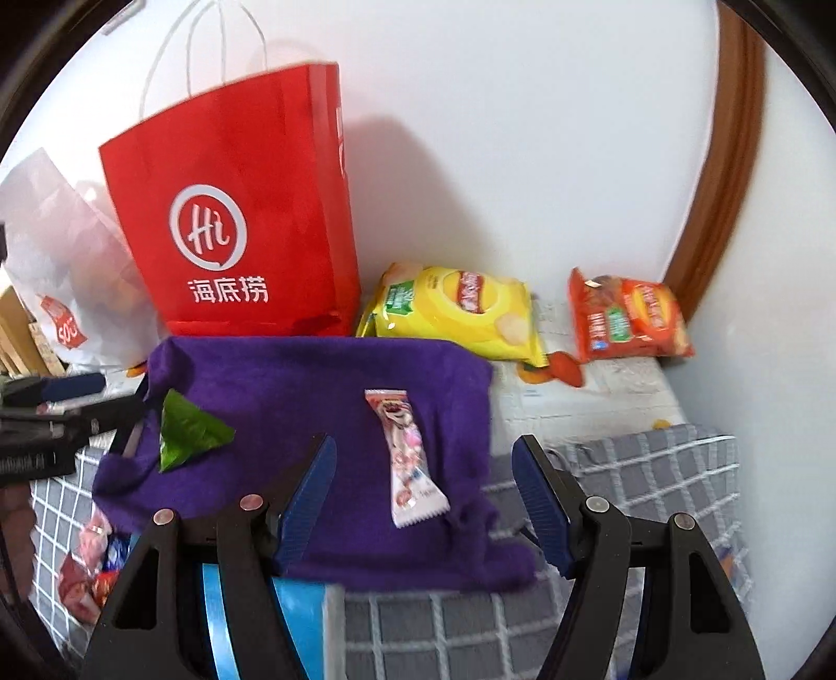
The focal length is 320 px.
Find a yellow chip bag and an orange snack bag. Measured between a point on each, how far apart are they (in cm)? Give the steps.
Yellow chip bag: pixel (474, 310), depth ≈ 31.6 cm
Orange snack bag: pixel (622, 317), depth ≈ 32.6 cm
Difference in the image plane ≈ 18.3 cm
Depth difference = 32.6 − 31.6 = 1.0 cm
Distance = √(difference in the image plane² + depth difference²) = √(18.3² + 1.0²) = 18.3 cm
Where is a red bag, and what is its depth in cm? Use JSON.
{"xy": [230, 187], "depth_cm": 18.2}
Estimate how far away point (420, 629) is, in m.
0.157
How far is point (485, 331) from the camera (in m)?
0.307
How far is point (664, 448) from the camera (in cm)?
24.7
